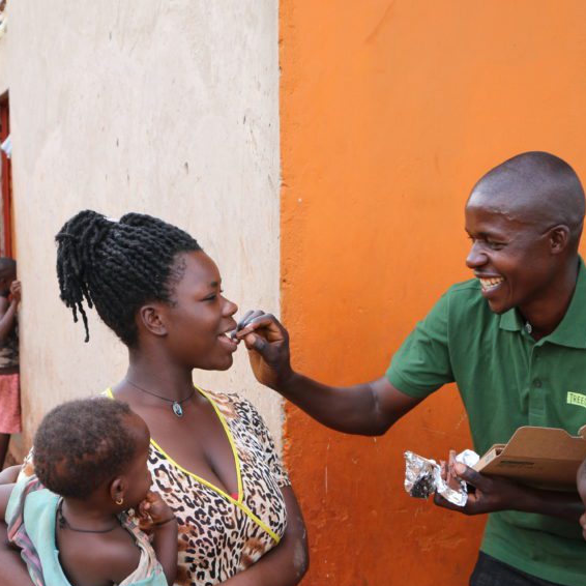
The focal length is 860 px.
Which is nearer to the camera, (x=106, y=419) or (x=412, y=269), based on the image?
(x=106, y=419)

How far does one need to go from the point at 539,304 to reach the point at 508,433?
379mm

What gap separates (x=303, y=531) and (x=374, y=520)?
3.01ft

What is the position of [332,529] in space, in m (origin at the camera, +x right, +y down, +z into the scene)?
(0.13, 0.79, 2.87)

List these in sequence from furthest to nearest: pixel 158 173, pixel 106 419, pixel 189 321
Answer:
pixel 158 173, pixel 189 321, pixel 106 419

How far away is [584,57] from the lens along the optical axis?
3076 millimetres

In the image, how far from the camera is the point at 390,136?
286 centimetres

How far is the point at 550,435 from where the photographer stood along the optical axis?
1.97 m

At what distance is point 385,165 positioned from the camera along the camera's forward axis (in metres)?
2.86

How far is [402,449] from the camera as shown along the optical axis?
2.94 meters

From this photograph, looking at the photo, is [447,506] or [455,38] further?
[455,38]

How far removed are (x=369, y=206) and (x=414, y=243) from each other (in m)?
0.21

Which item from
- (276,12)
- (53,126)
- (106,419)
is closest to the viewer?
(106,419)

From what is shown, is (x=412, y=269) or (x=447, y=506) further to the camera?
(x=412, y=269)

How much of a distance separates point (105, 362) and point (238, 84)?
2.15m

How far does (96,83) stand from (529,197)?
3.19 m

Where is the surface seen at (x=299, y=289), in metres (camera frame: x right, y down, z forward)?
(0.02, -0.01, 2.75)

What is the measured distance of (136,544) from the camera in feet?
5.48

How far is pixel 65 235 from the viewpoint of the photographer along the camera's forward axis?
2059mm

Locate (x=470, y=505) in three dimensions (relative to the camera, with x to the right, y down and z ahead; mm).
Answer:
(444, 533, 2147)

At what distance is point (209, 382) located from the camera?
3.40 m

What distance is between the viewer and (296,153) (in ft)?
8.96

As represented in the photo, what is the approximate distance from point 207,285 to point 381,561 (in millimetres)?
1425
